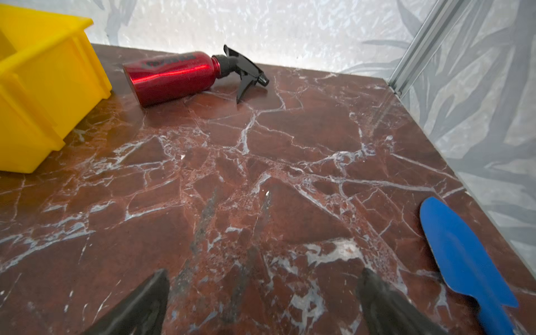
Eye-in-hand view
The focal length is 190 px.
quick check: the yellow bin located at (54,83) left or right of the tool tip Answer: Hmm, left.
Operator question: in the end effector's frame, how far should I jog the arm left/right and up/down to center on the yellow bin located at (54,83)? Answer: Move 20.0 cm to the left and 7.5 cm up.
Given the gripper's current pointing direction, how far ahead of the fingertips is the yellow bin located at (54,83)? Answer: Around 14.1 cm to go.
